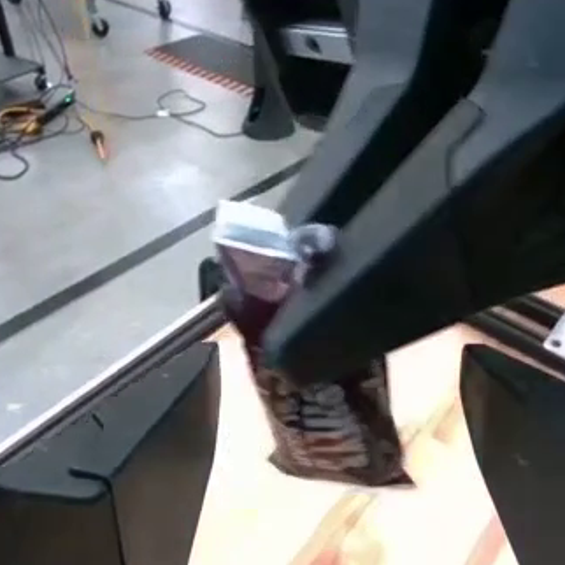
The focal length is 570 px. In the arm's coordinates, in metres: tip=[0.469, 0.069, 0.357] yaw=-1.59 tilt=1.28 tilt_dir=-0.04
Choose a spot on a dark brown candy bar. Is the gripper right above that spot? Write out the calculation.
Dark brown candy bar: at (318, 407)
Spot straight below the gripper: (343, 367)
Error right in the image ~ -0.005 m
Error up in the image ~ -0.012 m
Image right, in the arm's axes = (cos(yaw), sin(yaw)) = (cos(-1.59), sin(-1.59)) = (-0.019, -1.000)
Image up, in the arm's axes = (-sin(yaw), cos(yaw)) = (1.000, -0.019)
Move = error right * image right + error up * image up = -0.005 * (-0.019, -1.000) + (-0.012) * (1.000, -0.019) = (-0.012, 0.005) m
New position = tip + move = (0.469, 0.069) + (-0.012, 0.005) = (0.457, 0.074) m
Length of the move = sqrt((-0.012)**2 + 0.005**2) = 0.013 m
Lined up (within 0.02 m)? 0.013 < 0.02, so yes
